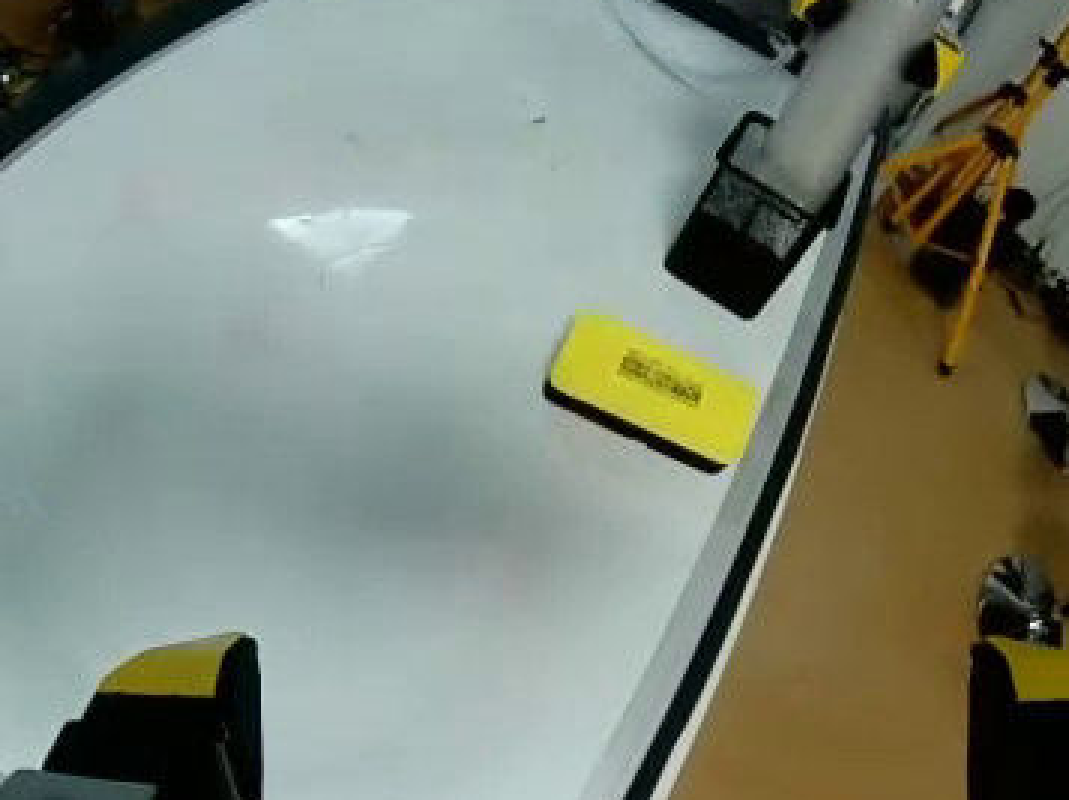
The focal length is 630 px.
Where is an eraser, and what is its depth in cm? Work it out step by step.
Position in the image: (657, 391)
Edge pixels: (559, 347), (749, 436)
Size in the image = sqrt((749 - 559)^2 + (436 - 347)^2) = 210 px
Actual size ≈ 11.1 cm
Distance from the camera = focal length * actual size / size in the image = 630 * 11.1 / 210 = 33.3 cm
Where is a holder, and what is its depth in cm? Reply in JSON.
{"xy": [747, 229], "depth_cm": 36.9}
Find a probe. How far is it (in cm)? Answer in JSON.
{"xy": [866, 37], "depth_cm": 25.6}
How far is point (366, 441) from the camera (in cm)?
29.4
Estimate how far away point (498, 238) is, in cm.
38.6
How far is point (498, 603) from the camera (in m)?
0.273
